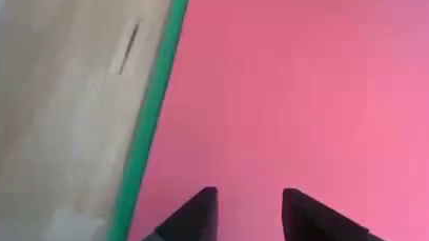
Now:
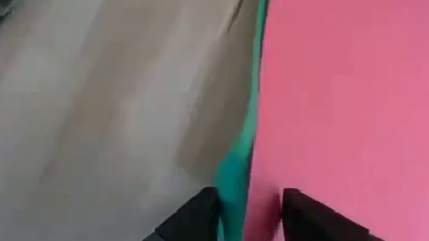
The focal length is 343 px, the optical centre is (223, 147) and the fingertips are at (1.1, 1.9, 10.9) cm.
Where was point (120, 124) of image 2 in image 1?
[11, 173]
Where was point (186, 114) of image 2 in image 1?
[85, 154]
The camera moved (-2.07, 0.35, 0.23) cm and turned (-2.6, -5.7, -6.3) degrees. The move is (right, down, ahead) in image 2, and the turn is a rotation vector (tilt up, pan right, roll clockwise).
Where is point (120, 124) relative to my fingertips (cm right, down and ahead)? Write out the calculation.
Same point in image 1: (11, 173)
Lens distortion: small
Without the rotation = (11, 173) rotated by (2.6, 5.7, 6.3) degrees = (55, 136)
Shift in x = 55 - 120 = -65 px
Pixels from centre = 55 - 223 = -168 px
Depth = (focal length * move right - pixels from centre * move ahead) / shift = (343 * (-2.07) - (-168) * 0.23) / (-65) = (-710.01 - (-38.64)) / (-65) = -671.37 / (-65) = 10.3 cm
Right of the camera = (x - centre x) * depth / focal length = (120 - 223) * 10.3 / 343 = -3.1 cm
Down from the camera = (y - centre y) * depth / focal length = (124 - 147) * 10.3 / 343 = -0.7 cm
From the fingertips = (right, down, depth) - fingertips = (-3.1, -0.7, 10.3) - (1.1, 1.9, 10.9) = (-4.2, -2.6, -0.6) cm
Between the fingers? no
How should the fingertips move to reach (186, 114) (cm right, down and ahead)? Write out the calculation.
Same point in image 1: (85, 154)
Lens distortion: small
Without the rotation = (85, 154) rotated by (2.6, 5.7, 6.3) degrees = (124, 126)
Shift in x = 124 - 186 = -62 px
Pixels from centre = 124 - 223 = -99 px
Depth = (focal length * move right - pixels from centre * move ahead) / shift = (343 * (-2.07) - (-99) * 0.23) / (-62) = (-710.01 - (-22.77)) / (-62) = -687.24 / (-62) = 11.1 cm
Right of the camera = (x - centre x) * depth / focal length = (186 - 223) * 11.1 / 343 = -1.2 cm
Down from the camera = (y - centre y) * depth / focal length = (114 - 147) * 11.1 / 343 = -1.1 cm
From the fingertips = (right, down, depth) - fingertips = (-1.2, -1.1, 11.1) - (1.1, 1.9, 10.9) = (-2.3, -3.0, 0.2) cm
Between the fingers? no
